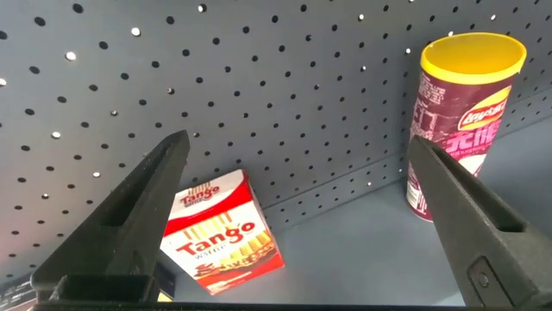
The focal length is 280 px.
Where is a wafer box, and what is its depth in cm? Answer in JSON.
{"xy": [219, 238], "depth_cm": 28.2}
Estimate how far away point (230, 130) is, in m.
0.279
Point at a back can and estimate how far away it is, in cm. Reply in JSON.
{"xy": [467, 112], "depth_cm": 23.9}
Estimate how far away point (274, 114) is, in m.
0.284
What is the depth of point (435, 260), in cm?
32.2
